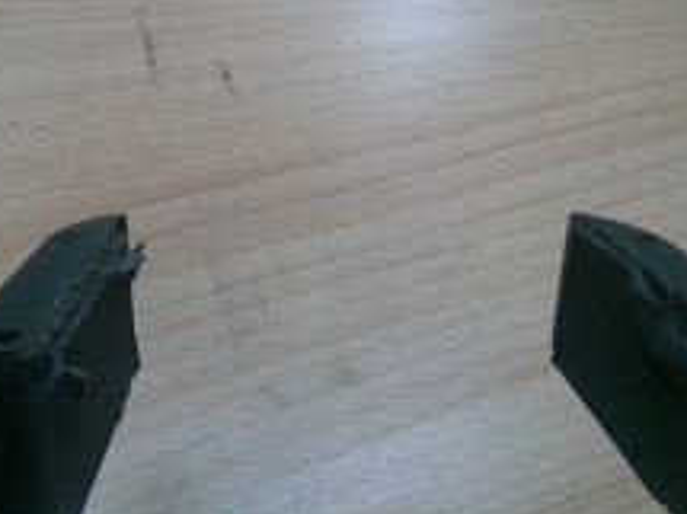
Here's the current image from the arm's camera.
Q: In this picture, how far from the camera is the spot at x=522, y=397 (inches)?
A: About 6.4 inches.
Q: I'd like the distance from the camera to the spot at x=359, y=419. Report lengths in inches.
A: Its depth is about 6.0 inches.
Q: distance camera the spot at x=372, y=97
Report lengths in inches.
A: 8.4 inches or so.
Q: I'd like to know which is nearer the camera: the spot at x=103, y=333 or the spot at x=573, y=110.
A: It looks like the spot at x=103, y=333 is nearer.
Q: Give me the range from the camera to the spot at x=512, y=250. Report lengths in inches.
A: Estimated at 7.3 inches.
